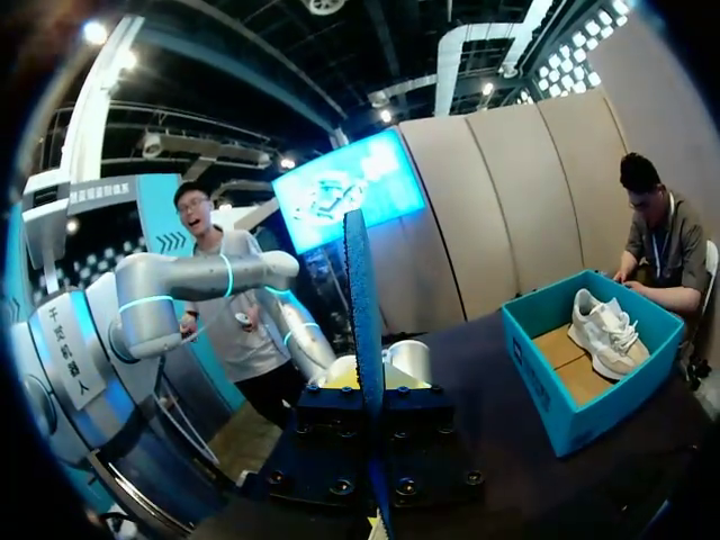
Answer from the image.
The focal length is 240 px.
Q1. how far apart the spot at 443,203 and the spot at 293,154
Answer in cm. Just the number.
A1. 513.8

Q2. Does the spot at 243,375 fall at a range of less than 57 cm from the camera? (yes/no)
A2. No.

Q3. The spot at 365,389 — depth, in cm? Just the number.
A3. 8.3

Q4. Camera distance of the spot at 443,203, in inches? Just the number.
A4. 67.7

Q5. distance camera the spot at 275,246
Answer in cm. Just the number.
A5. 223.1

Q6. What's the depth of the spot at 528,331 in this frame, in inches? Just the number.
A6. 20.9

